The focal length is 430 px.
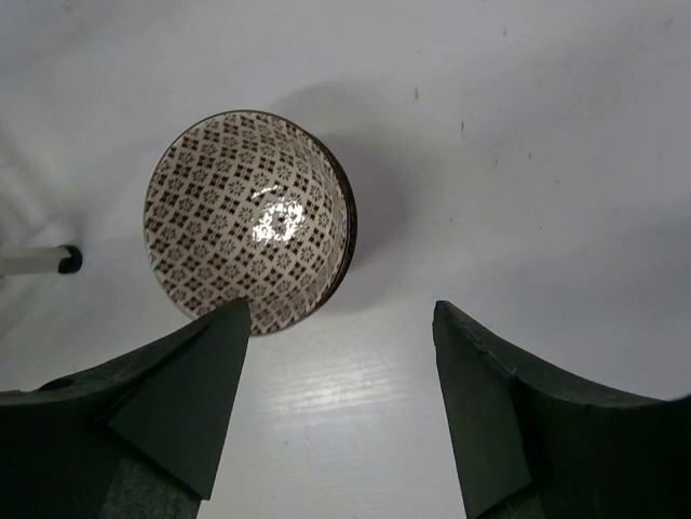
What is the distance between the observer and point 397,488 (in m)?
0.28

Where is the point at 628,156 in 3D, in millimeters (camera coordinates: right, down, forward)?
(157, -58, 241)

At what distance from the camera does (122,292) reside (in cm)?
32.3

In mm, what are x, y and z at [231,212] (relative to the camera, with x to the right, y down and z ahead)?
(-78, -29, 269)

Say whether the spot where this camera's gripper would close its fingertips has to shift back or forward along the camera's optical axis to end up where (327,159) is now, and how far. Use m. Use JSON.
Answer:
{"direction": "forward", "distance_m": 0.055}

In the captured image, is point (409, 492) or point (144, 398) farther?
point (409, 492)

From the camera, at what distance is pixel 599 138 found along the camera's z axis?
0.801 feet

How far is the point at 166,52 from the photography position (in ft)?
1.00

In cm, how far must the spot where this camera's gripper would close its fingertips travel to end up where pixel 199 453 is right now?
6.3

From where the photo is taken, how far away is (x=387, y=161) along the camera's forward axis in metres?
0.27

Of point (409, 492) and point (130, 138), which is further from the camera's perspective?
point (130, 138)

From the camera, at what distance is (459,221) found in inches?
10.41

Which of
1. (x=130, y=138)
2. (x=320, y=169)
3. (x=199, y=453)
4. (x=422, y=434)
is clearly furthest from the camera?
(x=130, y=138)

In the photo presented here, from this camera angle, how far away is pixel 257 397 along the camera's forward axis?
301mm

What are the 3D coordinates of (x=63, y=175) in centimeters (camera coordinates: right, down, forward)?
(-22.9, -6.4, 33.0)

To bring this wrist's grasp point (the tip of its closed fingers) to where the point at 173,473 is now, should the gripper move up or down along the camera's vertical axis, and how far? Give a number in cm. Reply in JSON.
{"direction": "down", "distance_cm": 2.7}

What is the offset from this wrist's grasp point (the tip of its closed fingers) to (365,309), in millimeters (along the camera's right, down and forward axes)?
(12, 16, 131)

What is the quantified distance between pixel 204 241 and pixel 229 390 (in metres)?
0.15

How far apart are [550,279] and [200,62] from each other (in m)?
0.28

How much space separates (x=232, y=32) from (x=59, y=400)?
0.964ft

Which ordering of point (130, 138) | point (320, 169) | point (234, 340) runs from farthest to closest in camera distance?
point (130, 138) → point (320, 169) → point (234, 340)

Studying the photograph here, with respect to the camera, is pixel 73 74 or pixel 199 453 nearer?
pixel 199 453

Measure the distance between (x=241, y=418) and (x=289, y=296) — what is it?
0.387 ft

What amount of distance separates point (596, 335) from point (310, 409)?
7.41 inches

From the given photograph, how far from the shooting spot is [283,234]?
0.879 ft

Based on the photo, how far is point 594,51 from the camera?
243mm

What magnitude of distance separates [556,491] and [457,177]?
220 mm
